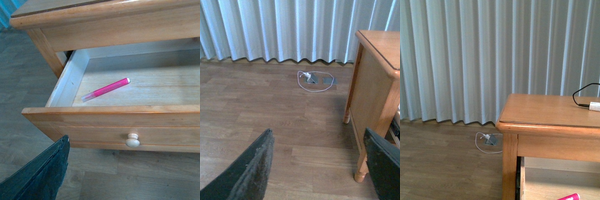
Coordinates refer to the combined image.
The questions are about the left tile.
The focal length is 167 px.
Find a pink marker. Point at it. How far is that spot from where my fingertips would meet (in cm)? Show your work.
Where the fingertips would meet: at (133, 139), depth: about 10.0 cm
Pink marker: at (106, 90), depth: about 42.1 cm
Forward = object depth - fingertip depth = 42.1 - 10.0 = 32.1 cm
Right of the fingertips: about -4.3 cm
Down from the fingertips: about -5.3 cm
Straight-line distance = sqrt(forward^2 + right^2 + down^2) = sqrt(32.1^2 + (-4.3)^2 + (-5.3)^2) = 32.8 cm
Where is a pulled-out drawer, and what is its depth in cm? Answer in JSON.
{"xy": [125, 108], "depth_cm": 24.7}
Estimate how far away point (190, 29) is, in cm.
30.5
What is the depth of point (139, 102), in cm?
38.8
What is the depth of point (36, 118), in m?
0.29
